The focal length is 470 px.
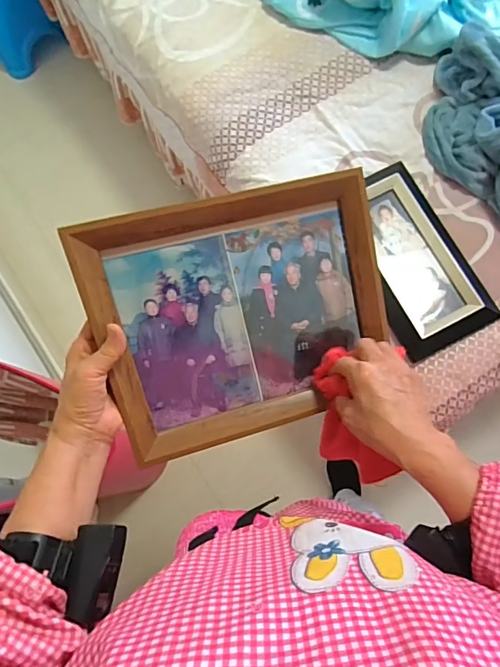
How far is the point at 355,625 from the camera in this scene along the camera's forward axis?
0.227 meters

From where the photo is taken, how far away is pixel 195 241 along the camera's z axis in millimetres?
457

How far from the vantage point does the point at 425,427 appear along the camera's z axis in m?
0.380

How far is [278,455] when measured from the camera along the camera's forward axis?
1.373 m

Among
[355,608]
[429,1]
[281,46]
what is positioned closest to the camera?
[355,608]

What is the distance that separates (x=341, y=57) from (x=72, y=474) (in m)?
1.092

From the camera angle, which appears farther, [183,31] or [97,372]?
[183,31]

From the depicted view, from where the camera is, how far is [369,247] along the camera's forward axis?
0.473 metres

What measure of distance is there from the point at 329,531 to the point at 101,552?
17.4 centimetres

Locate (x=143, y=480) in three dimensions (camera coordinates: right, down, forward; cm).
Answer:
(-30.6, 43.9, 138.3)

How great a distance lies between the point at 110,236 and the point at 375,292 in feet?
0.860

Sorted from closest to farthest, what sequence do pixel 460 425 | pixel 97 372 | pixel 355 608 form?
pixel 355 608, pixel 97 372, pixel 460 425

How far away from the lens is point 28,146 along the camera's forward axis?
5.982 ft

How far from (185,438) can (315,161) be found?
0.765m

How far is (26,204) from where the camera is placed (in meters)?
1.734

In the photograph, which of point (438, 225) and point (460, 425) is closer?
point (438, 225)

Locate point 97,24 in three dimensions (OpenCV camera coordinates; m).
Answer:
(-0.391, -0.808, 1.333)

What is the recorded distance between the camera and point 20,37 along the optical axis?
6.131 ft

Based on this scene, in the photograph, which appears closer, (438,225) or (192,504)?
(438,225)

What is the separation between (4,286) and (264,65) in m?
0.943

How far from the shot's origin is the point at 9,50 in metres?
1.883

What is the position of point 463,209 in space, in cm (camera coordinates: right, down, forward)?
(45.3, -25.9, 96.0)

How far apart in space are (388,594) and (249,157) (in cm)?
97.0
